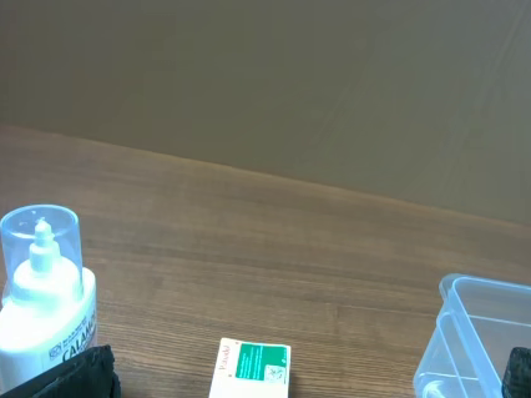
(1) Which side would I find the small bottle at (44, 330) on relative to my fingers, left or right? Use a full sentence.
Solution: In the photo, the small bottle at (44, 330) is found to the left of the gripper.
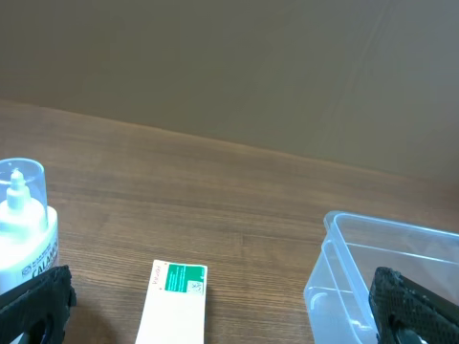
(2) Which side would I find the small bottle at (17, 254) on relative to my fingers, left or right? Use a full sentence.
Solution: In the photo, the small bottle at (17, 254) is found to the left of the gripper.
